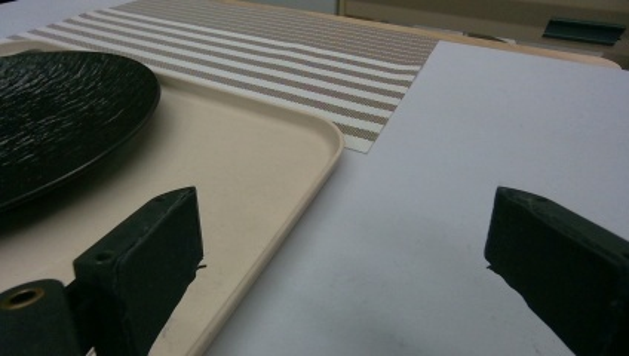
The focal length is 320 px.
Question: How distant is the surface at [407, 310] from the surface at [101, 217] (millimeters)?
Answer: It's about 160 millimeters.

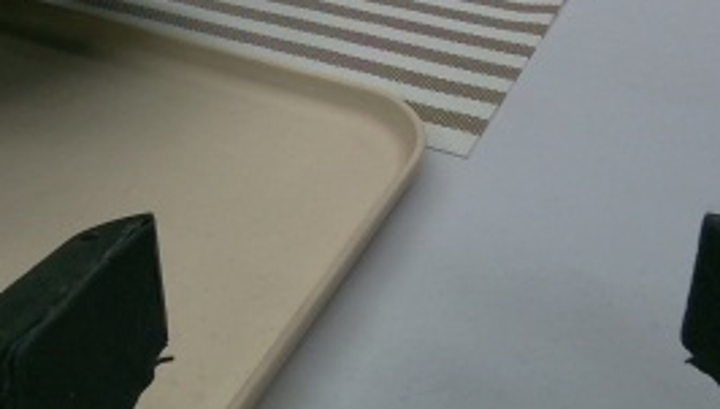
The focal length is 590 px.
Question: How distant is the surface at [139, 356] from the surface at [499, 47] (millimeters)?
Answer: It's about 232 millimeters.

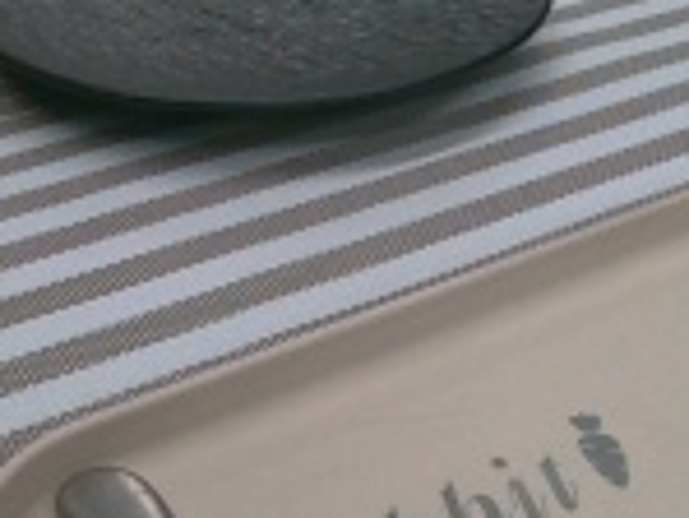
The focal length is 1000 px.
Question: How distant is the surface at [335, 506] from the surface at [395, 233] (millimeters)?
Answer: It's about 98 millimeters.

